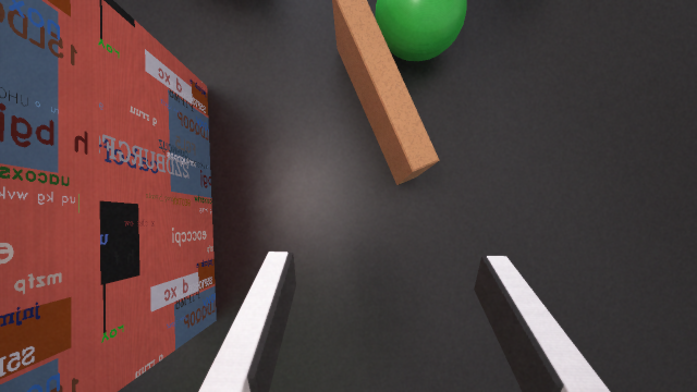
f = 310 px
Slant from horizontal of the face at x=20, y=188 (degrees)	90
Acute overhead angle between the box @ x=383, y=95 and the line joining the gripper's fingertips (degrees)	66
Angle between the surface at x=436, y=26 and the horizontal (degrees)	50
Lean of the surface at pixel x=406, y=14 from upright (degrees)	47
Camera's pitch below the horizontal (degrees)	85
